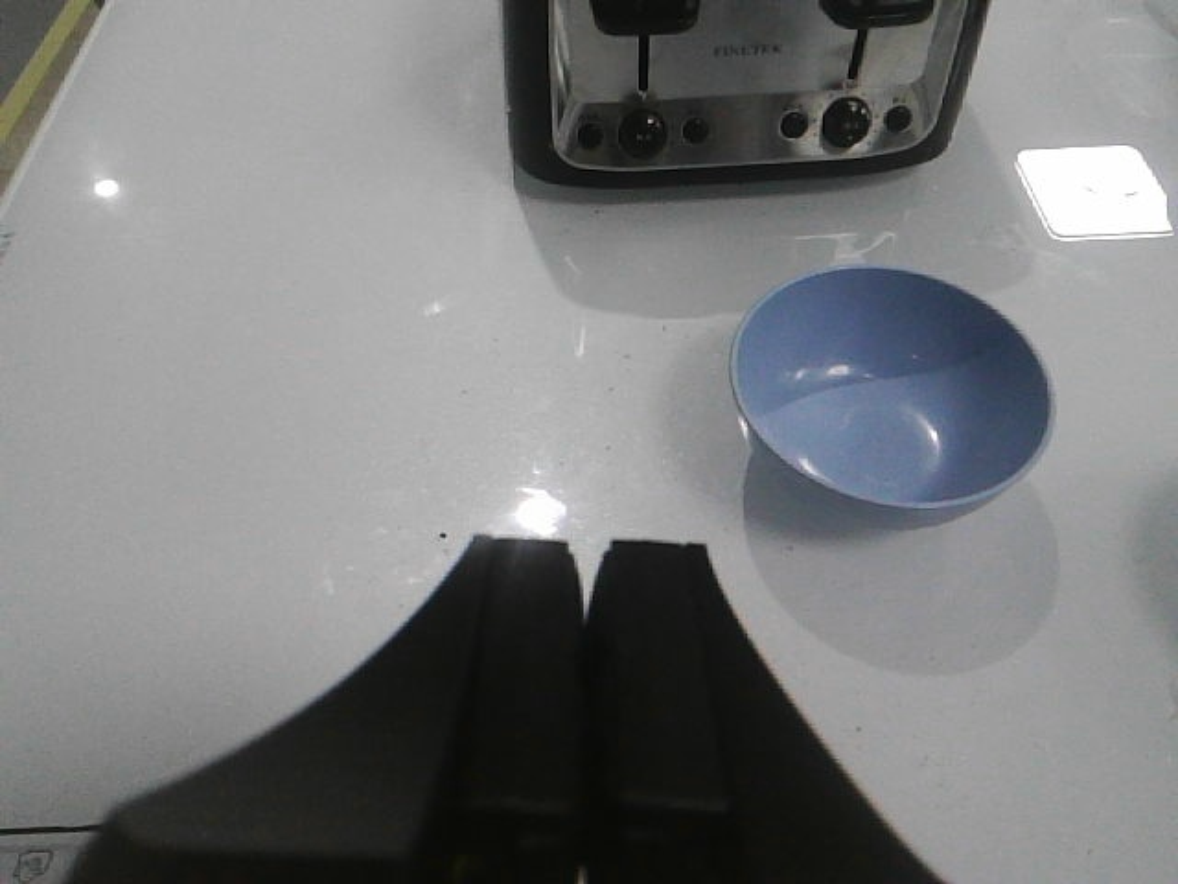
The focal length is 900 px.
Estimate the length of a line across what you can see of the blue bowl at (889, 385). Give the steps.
Physical size ≈ 13.3 cm
Opposite edges: (733, 345), (1047, 432)
Apparent size = sqrt((1047 - 733)^2 + (432 - 345)^2) = 326 px
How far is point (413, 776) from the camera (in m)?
0.068
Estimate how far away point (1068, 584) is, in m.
0.388
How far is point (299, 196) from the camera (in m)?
0.558
